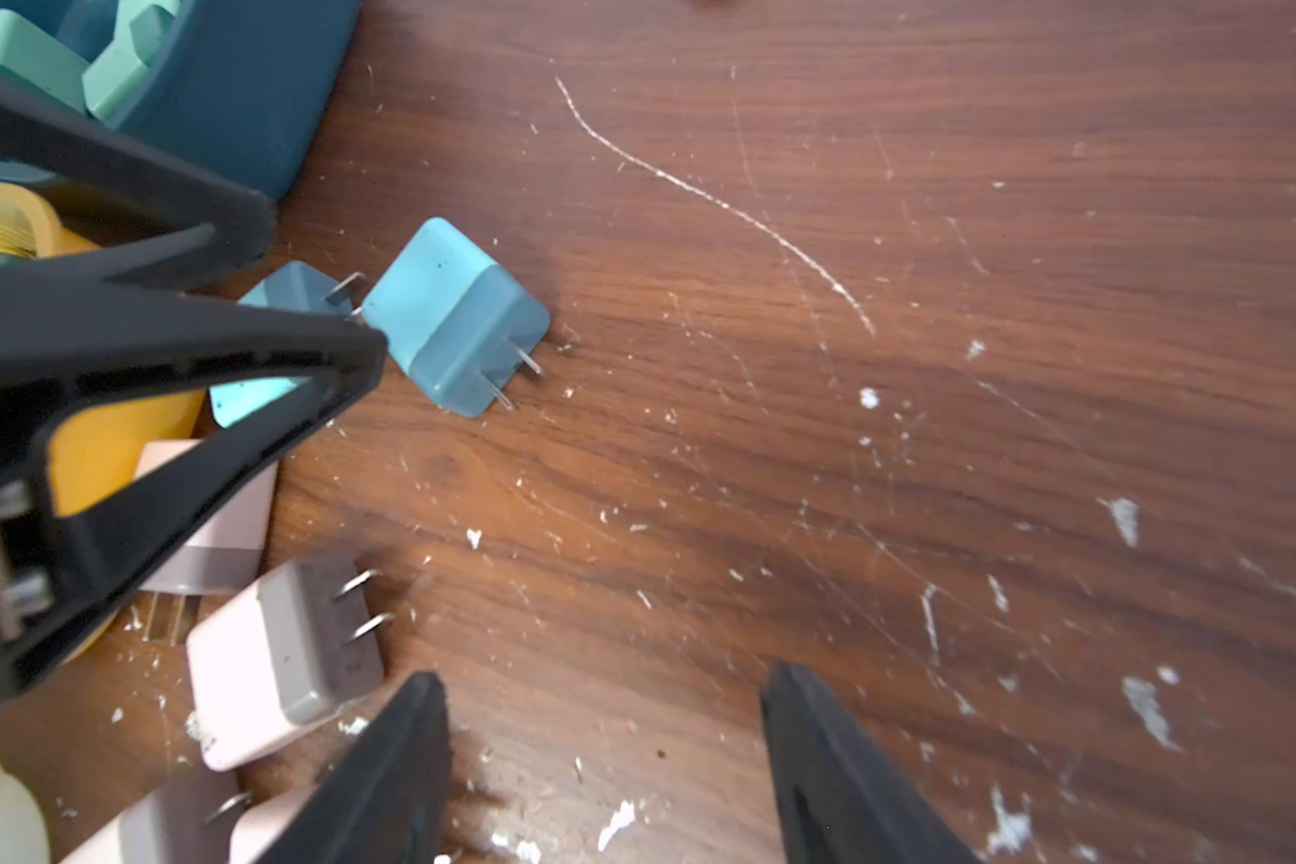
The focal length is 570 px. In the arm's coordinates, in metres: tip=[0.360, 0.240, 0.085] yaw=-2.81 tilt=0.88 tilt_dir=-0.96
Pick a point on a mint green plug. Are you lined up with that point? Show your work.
Mint green plug: at (13, 48)
Where the gripper would land if lowered vertically: (667, 674)
Error right in the picture ≈ -0.295 m
Error up in the picture ≈ 0.251 m
Picture right, in the arm's axes = (cos(yaw), sin(yaw)) = (cos(-2.81), sin(-2.81)) = (-0.946, -0.326)
Picture up, in the arm's axes = (-sin(yaw), cos(yaw)) = (0.326, -0.946)
Move = error right × picture right + error up × picture up = -0.295 × (-0.946, -0.326) + 0.251 × (0.326, -0.946) = (0.361, -0.141) m
New position = tip + move = (0.360, 0.240) + (0.361, -0.141) = (0.721, 0.099) m
Distance to move = √(0.361² + (-0.141)²) = 0.388 m
Lined up (within 0.02 m)? 0.388 ≥ 0.02, so no
